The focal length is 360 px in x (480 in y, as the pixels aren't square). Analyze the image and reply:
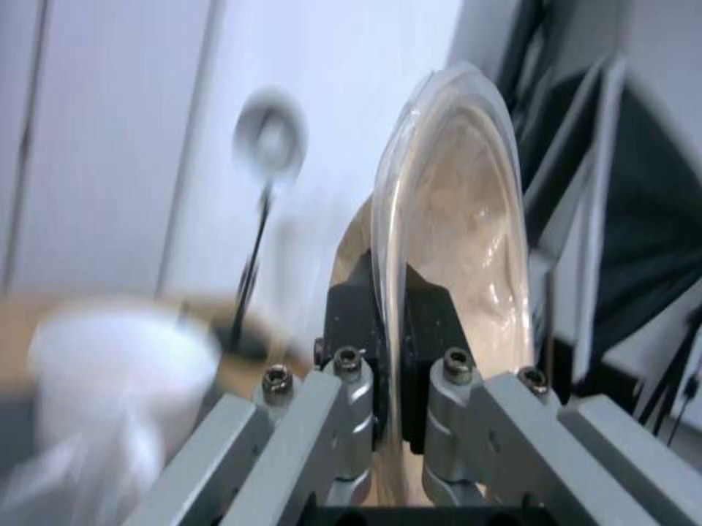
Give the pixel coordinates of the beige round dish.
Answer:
(454, 218)

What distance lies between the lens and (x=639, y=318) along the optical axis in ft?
3.211

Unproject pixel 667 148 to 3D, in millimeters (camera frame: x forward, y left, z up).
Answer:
(920, -840, 228)

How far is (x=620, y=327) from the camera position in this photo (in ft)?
3.228

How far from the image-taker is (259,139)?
62.7 centimetres

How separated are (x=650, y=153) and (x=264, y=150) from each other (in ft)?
3.260

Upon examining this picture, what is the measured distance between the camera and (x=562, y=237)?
1.024 metres

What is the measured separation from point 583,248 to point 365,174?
25.18 inches

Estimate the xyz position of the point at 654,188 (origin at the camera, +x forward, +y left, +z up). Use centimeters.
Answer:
(94.1, -82.6, 15.2)

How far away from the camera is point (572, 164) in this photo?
3.151ft

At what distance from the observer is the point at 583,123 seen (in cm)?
92.5

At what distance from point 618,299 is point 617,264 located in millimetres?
76

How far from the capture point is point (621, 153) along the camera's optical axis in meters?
0.926

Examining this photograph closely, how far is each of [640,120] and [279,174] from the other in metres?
0.942

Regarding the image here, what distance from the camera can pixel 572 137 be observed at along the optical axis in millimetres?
939
